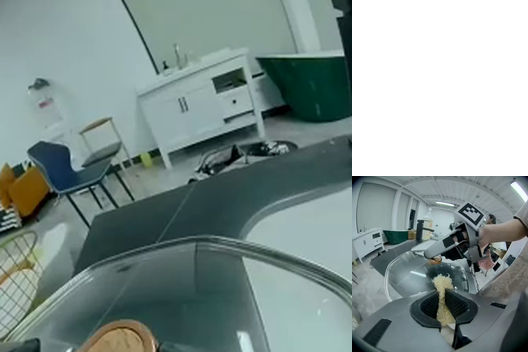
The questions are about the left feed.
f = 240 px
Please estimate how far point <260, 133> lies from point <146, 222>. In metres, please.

Roughly 2.28 m in a straight line.

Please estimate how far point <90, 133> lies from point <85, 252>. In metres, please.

Roughly 2.33 m in a straight line.

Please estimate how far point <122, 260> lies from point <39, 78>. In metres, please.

Roughly 2.79 m in a straight line.

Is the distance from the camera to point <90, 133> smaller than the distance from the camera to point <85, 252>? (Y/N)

N

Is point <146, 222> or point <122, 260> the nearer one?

That would be point <122, 260>.

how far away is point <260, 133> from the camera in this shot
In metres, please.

It's 2.36 m away.

